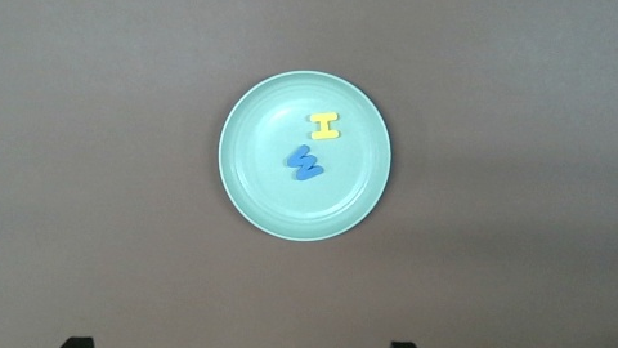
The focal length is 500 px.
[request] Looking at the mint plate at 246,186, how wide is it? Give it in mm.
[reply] ~202 mm
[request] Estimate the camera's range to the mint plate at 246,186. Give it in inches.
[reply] ~23.9 in
